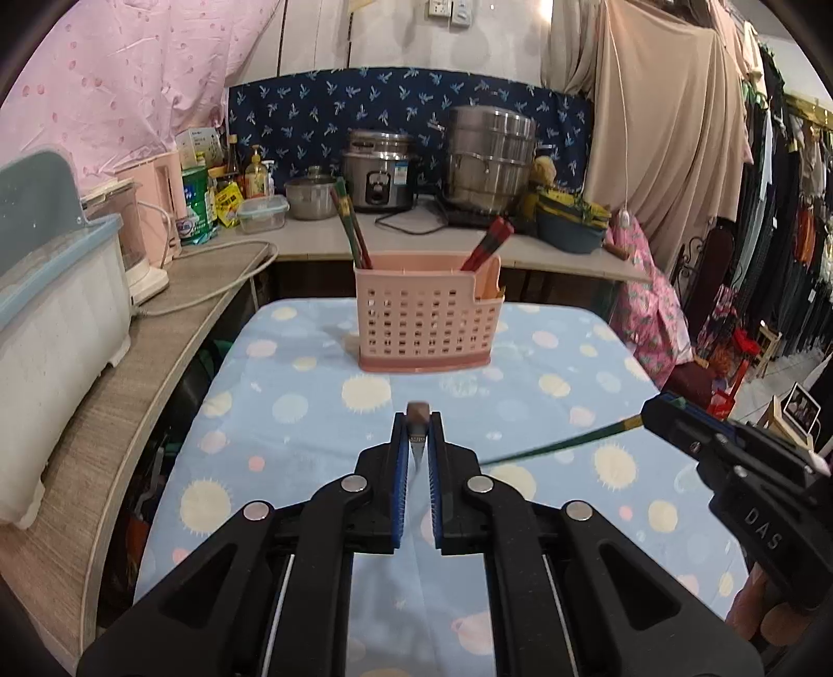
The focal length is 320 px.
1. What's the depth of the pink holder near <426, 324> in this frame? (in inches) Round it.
Roughly 15 in.
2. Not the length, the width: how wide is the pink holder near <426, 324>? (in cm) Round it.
roughly 18 cm
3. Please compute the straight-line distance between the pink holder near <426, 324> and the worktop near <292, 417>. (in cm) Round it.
I get 20 cm.
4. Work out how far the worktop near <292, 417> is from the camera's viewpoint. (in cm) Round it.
35 cm or so.
